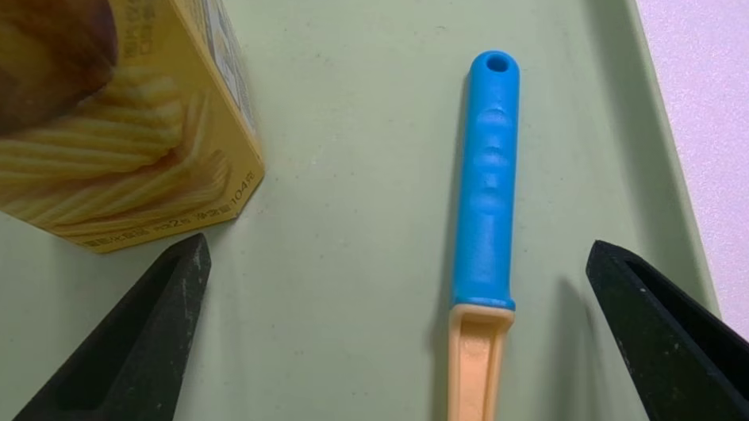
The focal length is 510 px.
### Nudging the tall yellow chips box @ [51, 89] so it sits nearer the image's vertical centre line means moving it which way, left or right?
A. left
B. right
B.

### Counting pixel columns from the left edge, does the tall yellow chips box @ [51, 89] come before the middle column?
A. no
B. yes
B.

